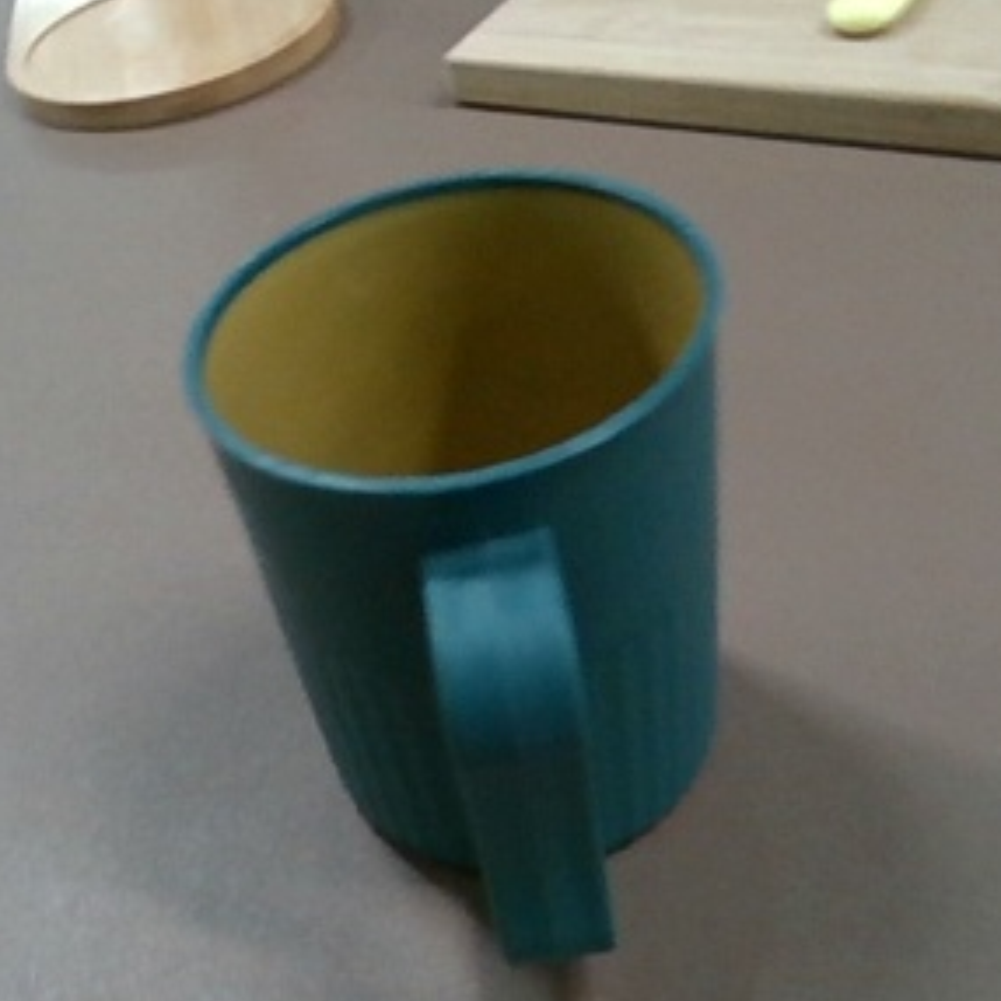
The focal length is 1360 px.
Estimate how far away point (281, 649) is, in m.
0.298
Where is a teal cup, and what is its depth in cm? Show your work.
Pixel: (456, 386)
Edges: (448, 862), (454, 176)
Size in pixels = √((454 - 448)² + (862 - 176)²) = 686 px
Real size ≈ 12.0 cm
Depth = focal length × real size / size in pixels = 1360 × 12.0 / 686 = 23.8 cm
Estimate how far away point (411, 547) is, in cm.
18.4
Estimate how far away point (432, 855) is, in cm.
24.7
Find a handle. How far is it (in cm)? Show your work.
Pixel: (502, 631)
Edges: (453, 763), (584, 738)
Size in pixels = √((584 - 453)² + (763 - 738)²) = 133 px
Real size ≈ 1.7 cm
Depth = focal length × real size / size in pixels = 1360 × 1.7 / 133 = 17.4 cm
